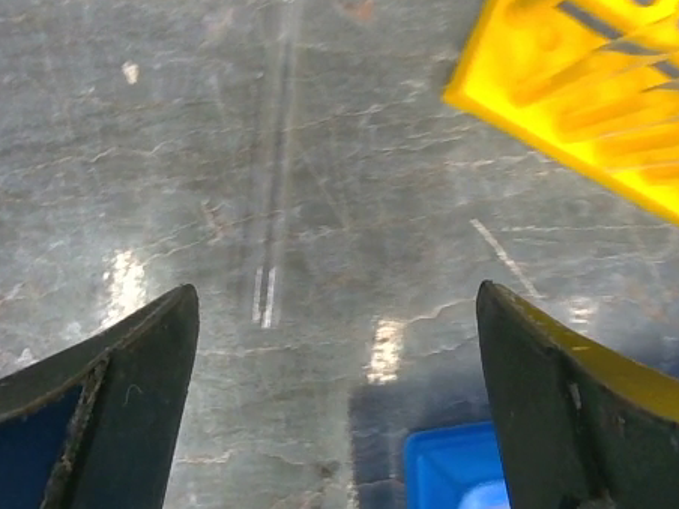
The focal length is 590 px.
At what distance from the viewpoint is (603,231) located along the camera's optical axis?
357 mm

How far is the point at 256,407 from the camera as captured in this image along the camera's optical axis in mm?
313

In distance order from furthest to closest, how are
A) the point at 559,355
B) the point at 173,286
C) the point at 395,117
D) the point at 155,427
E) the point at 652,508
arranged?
1. the point at 395,117
2. the point at 173,286
3. the point at 155,427
4. the point at 559,355
5. the point at 652,508

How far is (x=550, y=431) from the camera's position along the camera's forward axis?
0.325ft

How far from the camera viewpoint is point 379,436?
12.96 inches

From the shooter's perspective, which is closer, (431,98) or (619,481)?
(619,481)

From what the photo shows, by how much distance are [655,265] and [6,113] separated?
1.237 ft

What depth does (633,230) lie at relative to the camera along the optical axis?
36.2 centimetres

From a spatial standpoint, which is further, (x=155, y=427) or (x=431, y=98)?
(x=431, y=98)

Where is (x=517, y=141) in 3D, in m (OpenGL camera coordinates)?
(0.105, 0.066, -0.342)

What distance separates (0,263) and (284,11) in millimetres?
191

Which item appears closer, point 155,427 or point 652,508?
point 652,508

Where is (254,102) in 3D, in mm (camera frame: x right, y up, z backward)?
(-45, 80, -307)

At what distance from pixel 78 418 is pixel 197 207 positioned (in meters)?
0.226

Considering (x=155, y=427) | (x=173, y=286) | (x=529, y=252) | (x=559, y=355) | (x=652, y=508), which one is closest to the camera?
(x=652, y=508)

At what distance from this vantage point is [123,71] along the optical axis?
291mm

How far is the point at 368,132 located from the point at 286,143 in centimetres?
4.6

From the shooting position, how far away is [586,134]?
0.316 meters

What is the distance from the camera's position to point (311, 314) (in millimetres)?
318

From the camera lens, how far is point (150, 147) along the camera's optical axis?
0.296 m

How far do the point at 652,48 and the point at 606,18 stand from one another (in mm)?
27

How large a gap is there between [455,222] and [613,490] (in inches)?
10.42

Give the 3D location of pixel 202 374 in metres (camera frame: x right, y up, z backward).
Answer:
(-0.071, -0.062, -0.306)
